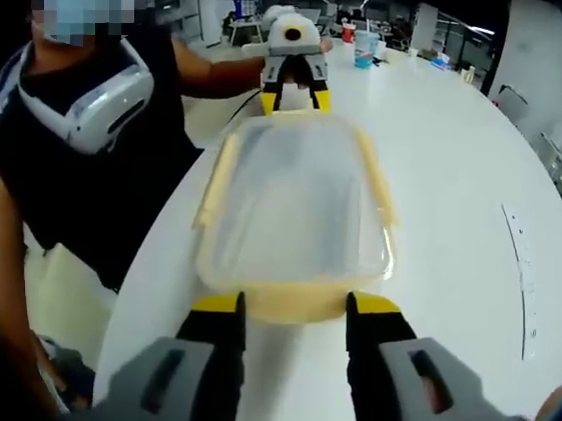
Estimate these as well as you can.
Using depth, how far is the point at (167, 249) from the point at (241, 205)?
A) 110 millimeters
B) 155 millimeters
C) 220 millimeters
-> A
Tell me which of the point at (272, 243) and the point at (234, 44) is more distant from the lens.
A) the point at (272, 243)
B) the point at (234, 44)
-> B
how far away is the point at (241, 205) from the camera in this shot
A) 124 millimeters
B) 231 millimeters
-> B
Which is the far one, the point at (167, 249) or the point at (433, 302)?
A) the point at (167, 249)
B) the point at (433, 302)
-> A
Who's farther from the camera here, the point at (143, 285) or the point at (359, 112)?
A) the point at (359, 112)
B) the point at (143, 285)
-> A
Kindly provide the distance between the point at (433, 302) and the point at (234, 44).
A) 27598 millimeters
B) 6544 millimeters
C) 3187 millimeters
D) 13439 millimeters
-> B
